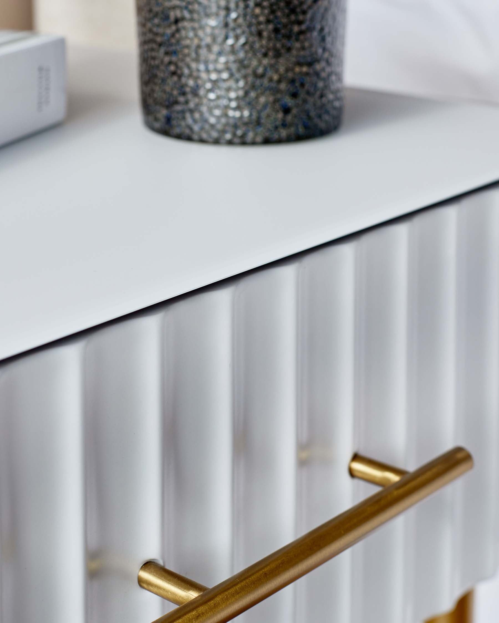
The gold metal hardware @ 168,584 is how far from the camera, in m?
0.474
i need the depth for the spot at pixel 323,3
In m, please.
0.638
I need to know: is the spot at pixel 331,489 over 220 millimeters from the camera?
Yes
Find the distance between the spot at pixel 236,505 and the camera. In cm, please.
51.5
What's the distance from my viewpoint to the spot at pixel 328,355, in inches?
21.1
